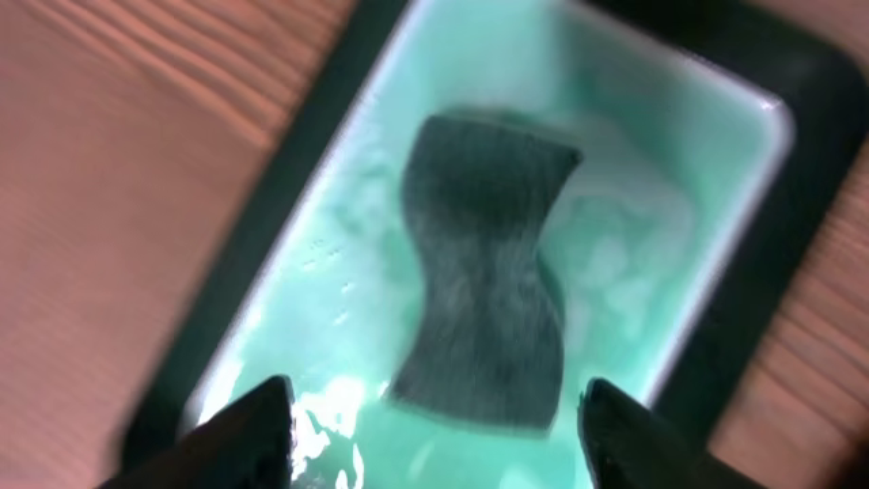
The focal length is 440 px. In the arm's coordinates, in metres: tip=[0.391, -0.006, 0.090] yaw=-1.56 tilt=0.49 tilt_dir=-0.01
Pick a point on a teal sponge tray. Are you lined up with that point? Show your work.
Teal sponge tray: pixel (340, 204)
Spot straight below the gripper: (433, 342)
Offset right in the picture ≈ -0.040 m
Offset up in the picture ≈ 0.054 m
Picture right, in the arm's axes = (cos(yaw), sin(yaw)) = (cos(-1.56), sin(-1.56)) = (0.011, -1.000)
Picture up, in the arm's axes = (-sin(yaw), cos(yaw)) = (1.000, 0.011)
Move = offset right * picture right + offset up * picture up = -0.040 * (0.011, -1.000) + 0.054 * (1.000, 0.011) = (0.054, 0.041) m
Goal = tip + move = (0.391, -0.006) + (0.054, 0.041) = (0.445, 0.035) m
Distance to move = sqrt(0.054^2 + 0.041^2) = 0.068 m
Lined up (within 0.02 m)? 0.068 >= 0.02, so no
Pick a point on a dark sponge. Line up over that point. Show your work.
Dark sponge: pixel (490, 306)
Spot straight below the gripper: (433, 342)
Offset right in the picture ≈ 0.021 m
Offset up in the picture ≈ 0.014 m
Picture right, in the arm's axes = (cos(yaw), sin(yaw)) = (cos(-1.56), sin(-1.56)) = (0.011, -1.000)
Picture up, in the arm's axes = (-sin(yaw), cos(yaw)) = (1.000, 0.011)
Move = offset right * picture right + offset up * picture up = 0.021 * (0.011, -1.000) + 0.014 * (1.000, 0.011) = (0.014, -0.021) m
Goal = tip + move = (0.391, -0.006) + (0.014, -0.021) = (0.405, -0.027) m
Distance to move = sqrt(0.014^2 + (-0.021)^2) = 0.025 m
Already lined up (within 0.02 m)? 0.025 >= 0.02, so no
